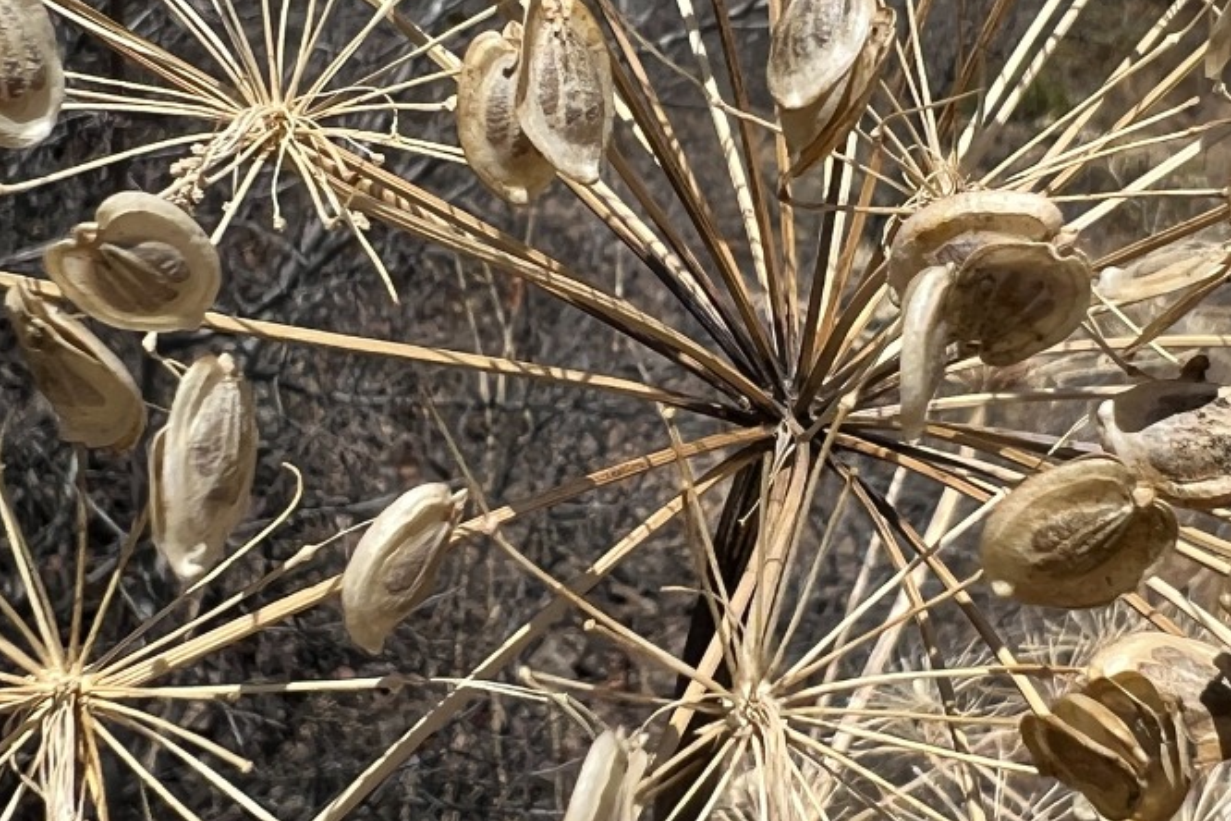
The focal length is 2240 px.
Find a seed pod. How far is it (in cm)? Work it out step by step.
Position in the image: (204, 466)
Edges: (183, 581), (222, 354)
Size in the image = √((222 - 183)² + (581 - 354)²) = 230 px
Physical size ≈ 1.5 cm
Distance = focal length × physical size / size in the image = 2240 × 1.5 / 230 = 14.6 cm
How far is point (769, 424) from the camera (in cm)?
19.0
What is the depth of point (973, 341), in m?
0.147
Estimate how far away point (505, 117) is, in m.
0.163
